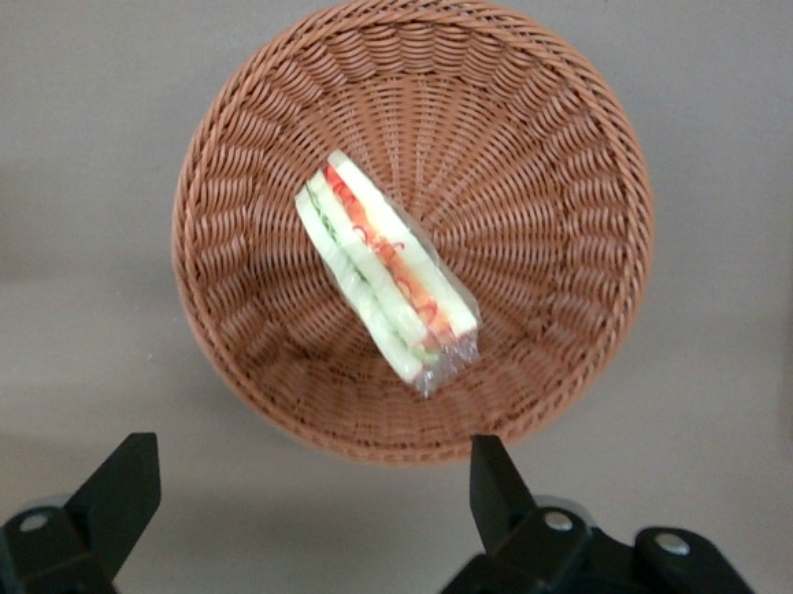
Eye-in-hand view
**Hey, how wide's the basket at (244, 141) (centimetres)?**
approximately 28.8 cm

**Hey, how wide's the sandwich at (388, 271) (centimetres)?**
approximately 5.5 cm

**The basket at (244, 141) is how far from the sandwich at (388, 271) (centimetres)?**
approximately 12.9 cm

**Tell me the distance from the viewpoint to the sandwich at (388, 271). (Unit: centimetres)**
approximately 28.7 cm

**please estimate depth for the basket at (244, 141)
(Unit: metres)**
approximately 0.335 m

